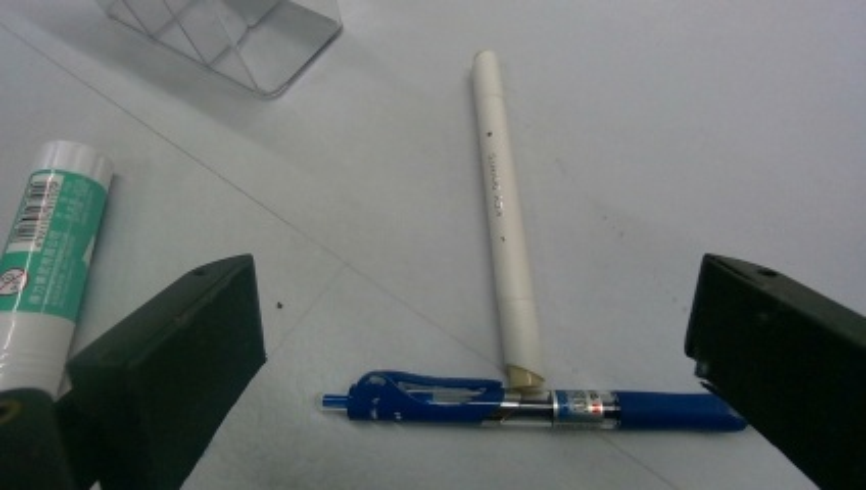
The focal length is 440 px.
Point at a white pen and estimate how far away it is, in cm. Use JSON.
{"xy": [503, 215], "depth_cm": 16.5}
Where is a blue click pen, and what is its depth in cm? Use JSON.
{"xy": [530, 403], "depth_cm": 14.1}
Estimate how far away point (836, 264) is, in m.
0.162
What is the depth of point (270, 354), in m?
0.160
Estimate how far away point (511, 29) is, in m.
0.220
